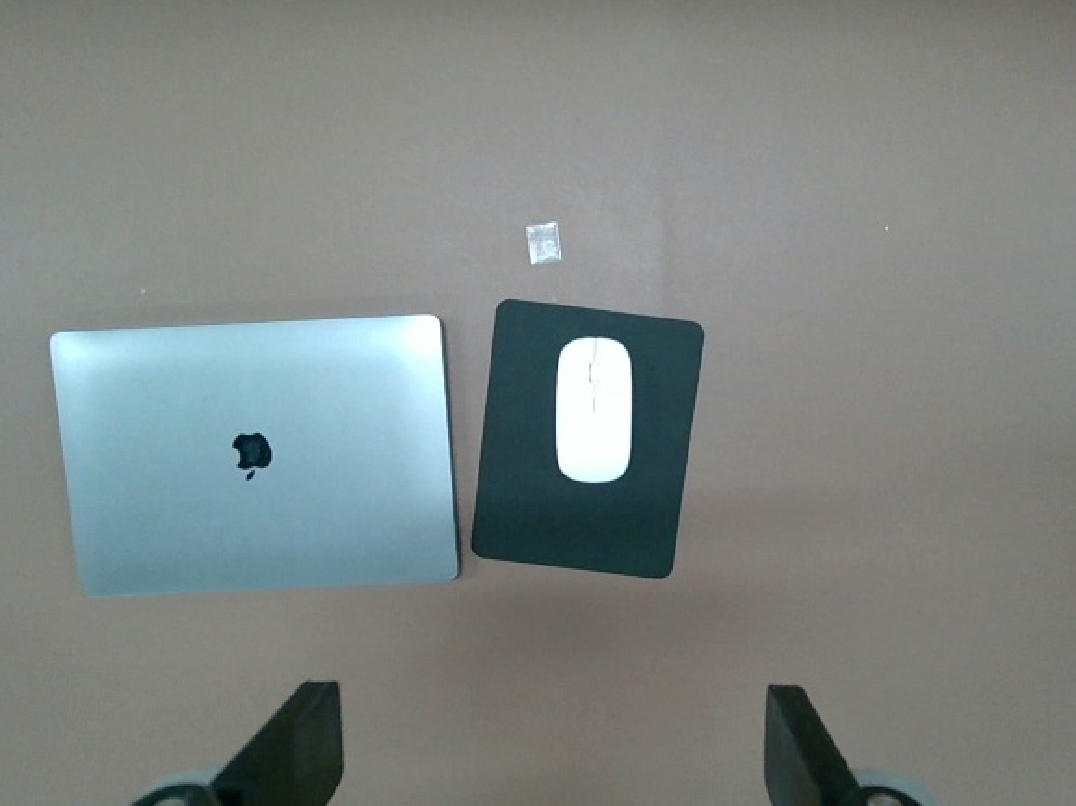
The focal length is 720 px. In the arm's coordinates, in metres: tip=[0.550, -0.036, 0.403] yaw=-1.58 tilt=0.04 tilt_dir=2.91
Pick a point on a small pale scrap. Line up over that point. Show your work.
Small pale scrap: pixel (543, 236)
Spot straight below the gripper: (592, 441)
Offset right in the picture: about -0.034 m
Offset up in the picture: about 0.159 m
Picture right, in the arm's axes = (cos(yaw), sin(yaw)) = (cos(-1.58), sin(-1.58)) = (-0.009, -1.000)
Picture up, in the arm's axes = (-sin(yaw), cos(yaw)) = (1.000, -0.009)
Move = offset right * picture right + offset up * picture up = -0.034 * (-0.009, -1.000) + 0.159 * (1.000, -0.009) = (0.159, 0.033) m
Target = tip + move = (0.550, -0.036) + (0.159, 0.033) = (0.709, -0.003) m
Distance to move = sqrt(0.159^2 + 0.033^2) = 0.162 m
Lined up to begin with (within 0.02 m)? 0.162 >= 0.02, so no
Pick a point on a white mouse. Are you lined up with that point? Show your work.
White mouse: pixel (591, 403)
Spot straight below the gripper: (592, 441)
Offset right in the picture: about 0.000 m
Offset up in the picture: about 0.029 m
Picture right, in the arm's axes = (cos(yaw), sin(yaw)) = (cos(-1.58), sin(-1.58)) = (-0.009, -1.000)
Picture up, in the arm's axes = (-sin(yaw), cos(yaw)) = (1.000, -0.009)
Move = offset right * picture right + offset up * picture up = 0.000 * (-0.009, -1.000) + 0.029 * (1.000, -0.009) = (0.029, 0.000) m
Target = tip + move = (0.550, -0.036) + (0.029, 0.000) = (0.579, -0.036) m
Distance to move = sqrt(0.029^2 + 0.000^2) = 0.029 m
Lined up (within 0.02 m)? 0.029 >= 0.02, so no
